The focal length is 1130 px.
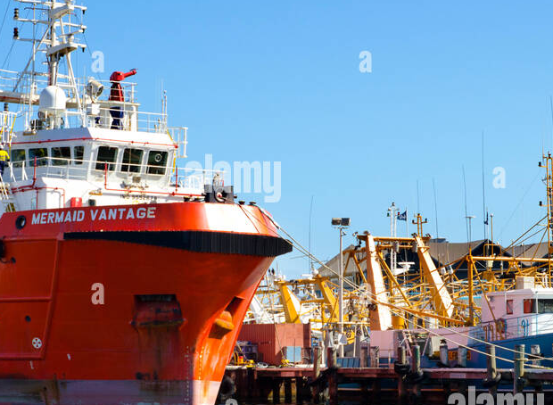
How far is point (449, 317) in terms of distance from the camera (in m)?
52.2

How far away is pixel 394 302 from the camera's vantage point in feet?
186

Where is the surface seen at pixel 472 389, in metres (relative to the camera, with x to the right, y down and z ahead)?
(7.56, 7.22, 43.75)

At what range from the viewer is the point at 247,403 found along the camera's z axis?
5194 cm

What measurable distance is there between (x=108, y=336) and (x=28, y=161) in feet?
25.2

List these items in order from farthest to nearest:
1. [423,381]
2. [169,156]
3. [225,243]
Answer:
[423,381] > [169,156] > [225,243]

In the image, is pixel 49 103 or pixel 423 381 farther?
pixel 423 381

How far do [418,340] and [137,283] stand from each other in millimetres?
22088

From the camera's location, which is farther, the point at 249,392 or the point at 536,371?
the point at 249,392

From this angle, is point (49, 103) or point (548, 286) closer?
point (49, 103)

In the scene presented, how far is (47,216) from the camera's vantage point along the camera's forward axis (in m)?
34.3

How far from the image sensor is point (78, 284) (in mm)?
33757

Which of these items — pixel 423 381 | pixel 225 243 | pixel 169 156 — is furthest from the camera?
pixel 423 381

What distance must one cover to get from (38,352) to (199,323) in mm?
5081

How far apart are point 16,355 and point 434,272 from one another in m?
24.2

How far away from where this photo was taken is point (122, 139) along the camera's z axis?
124 ft

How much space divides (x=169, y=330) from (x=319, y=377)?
17.5m

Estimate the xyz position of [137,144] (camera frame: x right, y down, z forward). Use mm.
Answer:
(-4734, -1993, 38320)

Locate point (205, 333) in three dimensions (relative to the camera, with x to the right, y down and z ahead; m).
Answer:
(-2.21, 4.07, 34.97)

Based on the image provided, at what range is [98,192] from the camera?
37.2 meters

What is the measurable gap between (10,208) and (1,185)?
1.06m

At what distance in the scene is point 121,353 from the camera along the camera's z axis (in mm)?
34271

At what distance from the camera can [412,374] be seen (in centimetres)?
4646
